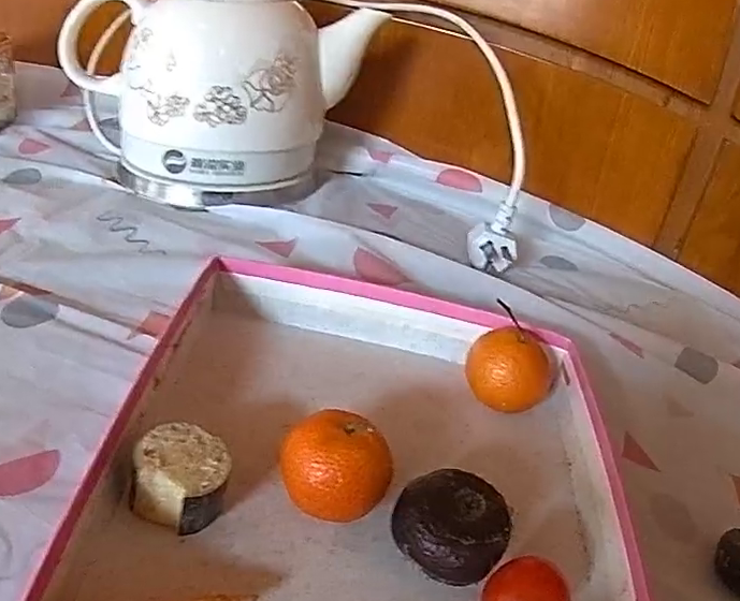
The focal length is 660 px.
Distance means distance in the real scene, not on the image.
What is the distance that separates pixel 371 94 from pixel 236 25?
0.17 metres

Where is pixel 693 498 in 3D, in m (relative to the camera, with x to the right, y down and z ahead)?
(0.173, 0.090, 0.306)

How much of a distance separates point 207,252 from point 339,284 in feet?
0.33

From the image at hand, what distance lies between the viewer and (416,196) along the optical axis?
0.54m

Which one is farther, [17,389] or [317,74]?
[317,74]

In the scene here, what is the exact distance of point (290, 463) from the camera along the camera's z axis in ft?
0.70

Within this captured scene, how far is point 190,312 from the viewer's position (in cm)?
29.0

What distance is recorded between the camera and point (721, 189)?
1.608ft

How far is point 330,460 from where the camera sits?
0.693 feet

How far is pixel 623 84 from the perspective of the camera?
49.1 cm

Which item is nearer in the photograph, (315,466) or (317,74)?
(315,466)

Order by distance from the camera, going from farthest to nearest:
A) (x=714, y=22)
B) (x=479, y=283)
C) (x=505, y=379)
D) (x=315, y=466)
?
(x=714, y=22) → (x=479, y=283) → (x=505, y=379) → (x=315, y=466)

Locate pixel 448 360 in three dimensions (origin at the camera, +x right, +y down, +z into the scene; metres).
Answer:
(0.040, 0.029, 0.335)

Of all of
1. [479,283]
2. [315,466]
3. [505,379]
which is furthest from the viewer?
[479,283]

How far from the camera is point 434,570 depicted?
0.21 meters

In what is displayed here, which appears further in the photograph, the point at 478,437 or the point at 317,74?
the point at 317,74

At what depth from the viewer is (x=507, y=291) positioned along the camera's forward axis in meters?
0.40

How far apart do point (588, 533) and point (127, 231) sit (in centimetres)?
31.4

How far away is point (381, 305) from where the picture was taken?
330 millimetres

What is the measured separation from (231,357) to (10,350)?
107 millimetres

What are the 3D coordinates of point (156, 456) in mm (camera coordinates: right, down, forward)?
(-70, 50, 203)

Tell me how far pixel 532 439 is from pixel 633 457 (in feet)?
0.22

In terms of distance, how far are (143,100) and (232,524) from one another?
0.32 meters
